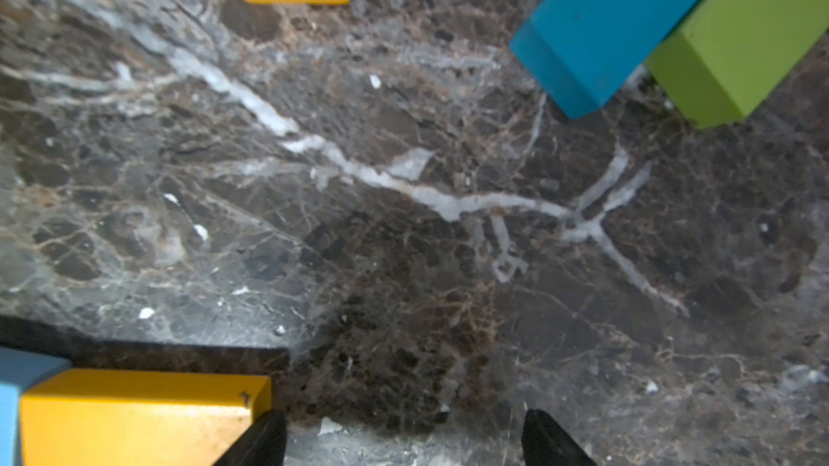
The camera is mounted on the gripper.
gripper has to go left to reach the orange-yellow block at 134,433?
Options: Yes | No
Yes
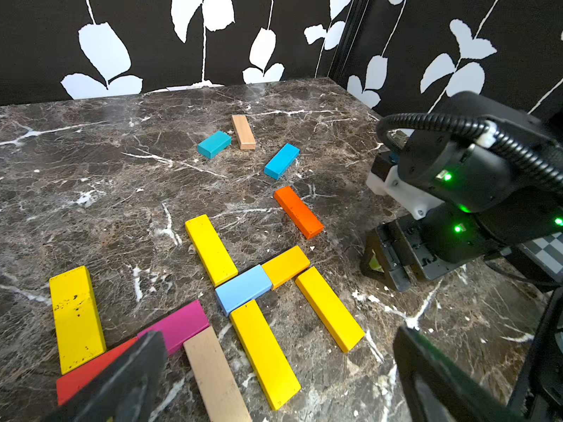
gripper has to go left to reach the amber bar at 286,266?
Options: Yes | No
No
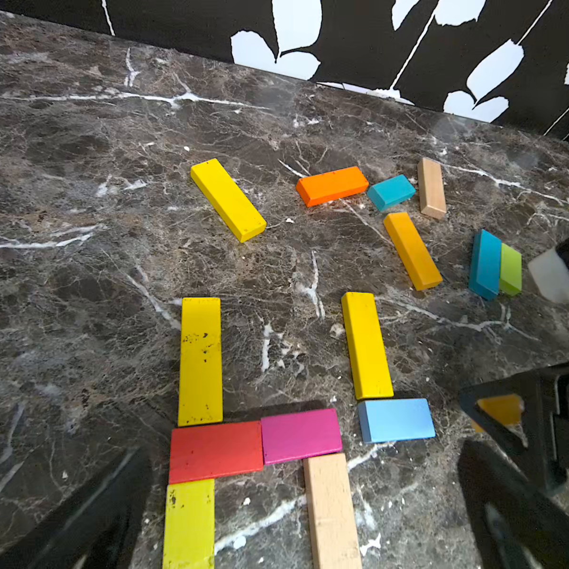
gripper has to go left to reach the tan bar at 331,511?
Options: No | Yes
No
